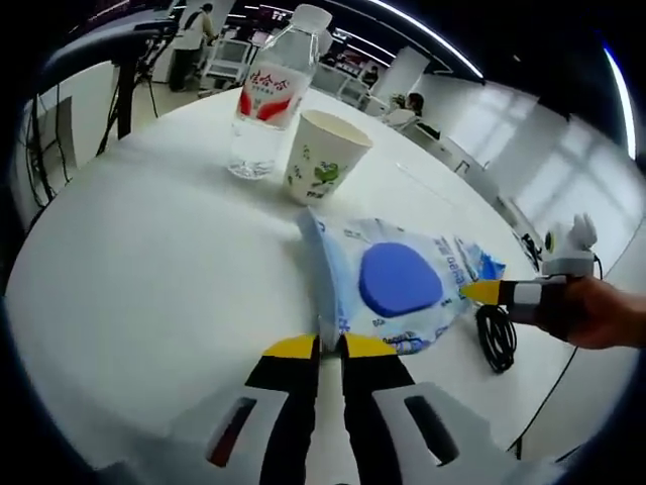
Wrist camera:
Query: How much jaw opening does the paper cup require (cm)? Format: JSON
Result: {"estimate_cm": 5.6}
Query: Length of the straight line joining the paper cup at (x=328, y=147) and the blue disc at (x=400, y=285) (cm)? Format: JSON
Result: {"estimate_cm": 13.3}
Query: From the camera, how far is the blue disc (cm)? Format: JSON
Result: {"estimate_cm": 18.3}
Query: the depth at the paper cup (cm)? Format: JSON
Result: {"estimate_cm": 15.9}
